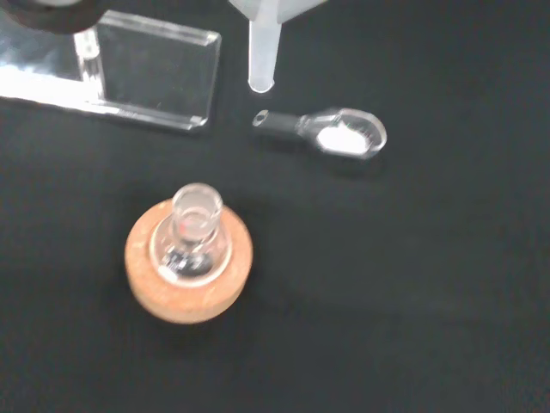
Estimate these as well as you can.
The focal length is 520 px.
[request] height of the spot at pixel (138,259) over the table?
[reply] About 0.03 metres.
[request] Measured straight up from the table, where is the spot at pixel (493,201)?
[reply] About 0.00 metres.
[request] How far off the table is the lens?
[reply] About 0.34 metres.
